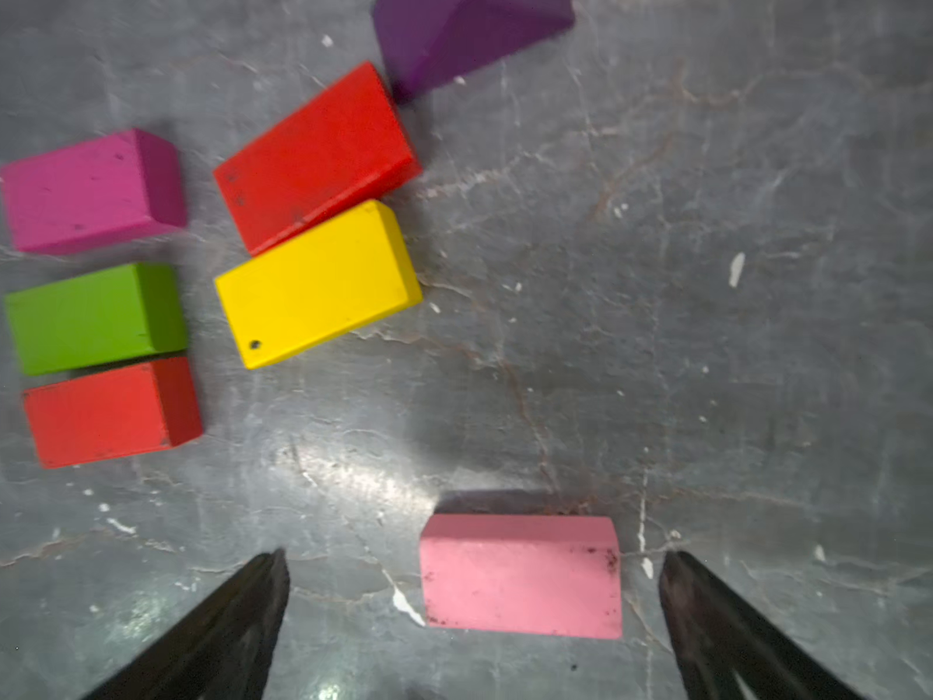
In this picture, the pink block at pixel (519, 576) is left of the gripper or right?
Right
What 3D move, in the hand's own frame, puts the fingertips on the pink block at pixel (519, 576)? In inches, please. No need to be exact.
Right: 1 in, down: 1 in, forward: 1 in
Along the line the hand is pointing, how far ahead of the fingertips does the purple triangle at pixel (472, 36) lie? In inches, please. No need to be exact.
Roughly 3 in
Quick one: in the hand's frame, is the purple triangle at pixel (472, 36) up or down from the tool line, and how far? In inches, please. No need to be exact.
Up: 4 in
